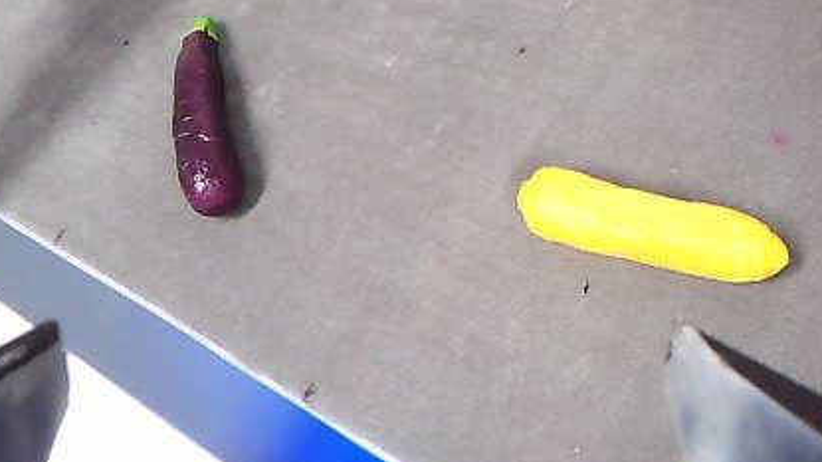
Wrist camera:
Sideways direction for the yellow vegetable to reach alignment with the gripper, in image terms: left.
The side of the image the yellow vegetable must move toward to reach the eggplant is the left.
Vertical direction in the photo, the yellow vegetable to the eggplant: up.
